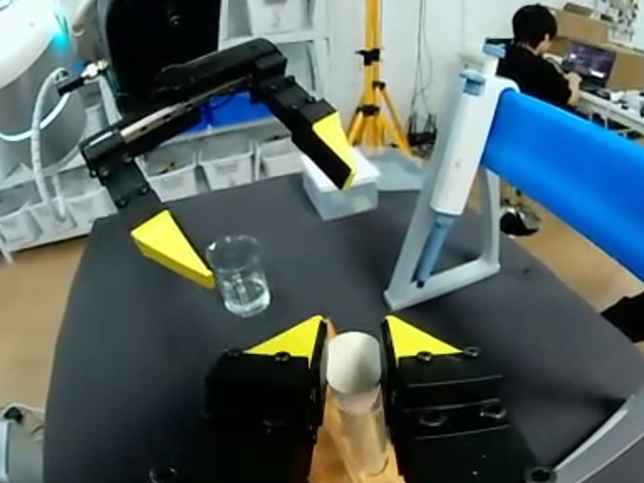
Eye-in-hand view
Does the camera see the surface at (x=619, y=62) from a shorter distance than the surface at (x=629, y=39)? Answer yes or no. yes
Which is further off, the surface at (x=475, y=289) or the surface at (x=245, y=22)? the surface at (x=245, y=22)
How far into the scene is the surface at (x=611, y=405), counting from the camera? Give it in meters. 0.25m
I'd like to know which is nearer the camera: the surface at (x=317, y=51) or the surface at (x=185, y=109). the surface at (x=185, y=109)
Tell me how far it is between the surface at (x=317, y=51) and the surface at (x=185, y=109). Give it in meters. 2.02m
